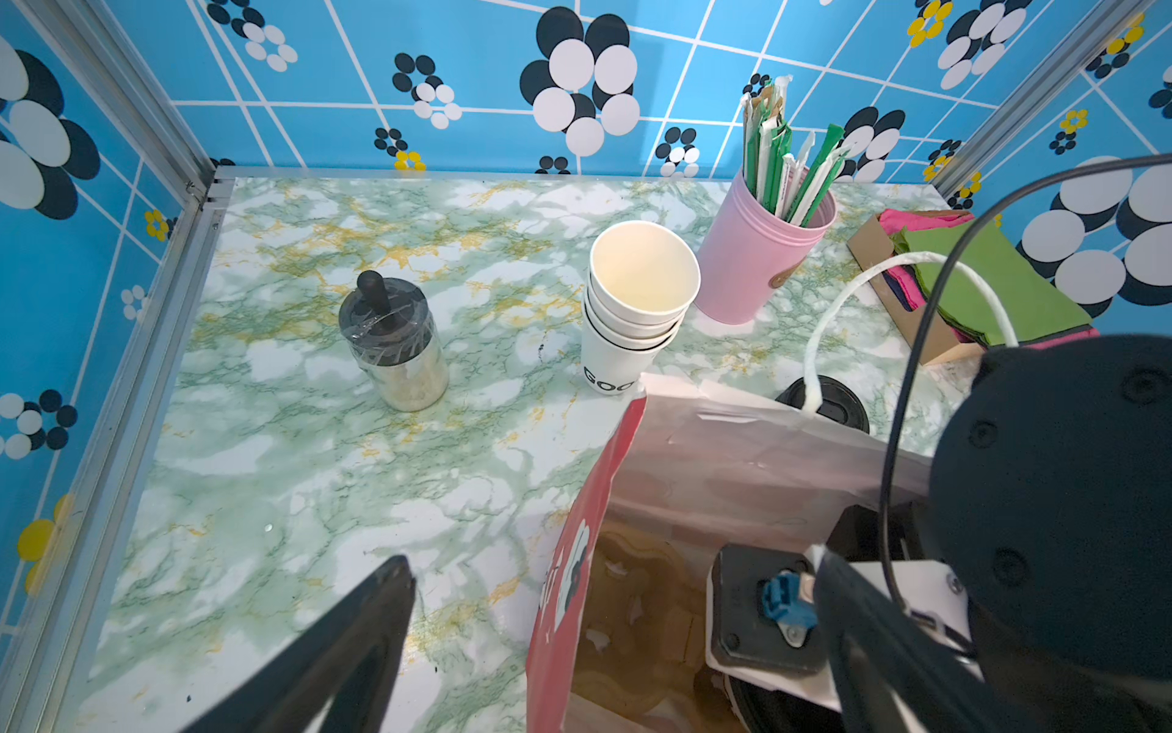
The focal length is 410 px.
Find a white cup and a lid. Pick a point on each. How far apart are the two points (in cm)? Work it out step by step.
White cup: pixel (644, 268), depth ≈ 36.2 cm
Lid: pixel (384, 316), depth ≈ 30.6 cm
Gap in the image plane ≈ 20.4 cm
Depth gap = 36.2 - 30.6 = 5.6 cm
Distance = sqrt(gap in the image plane^2 + depth gap^2) = sqrt(20.4^2 + 5.6^2) = 21.2 cm
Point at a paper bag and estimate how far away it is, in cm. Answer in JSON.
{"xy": [738, 454], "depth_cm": 19.5}
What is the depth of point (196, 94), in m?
0.443
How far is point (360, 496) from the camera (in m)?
0.346
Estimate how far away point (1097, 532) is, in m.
0.072
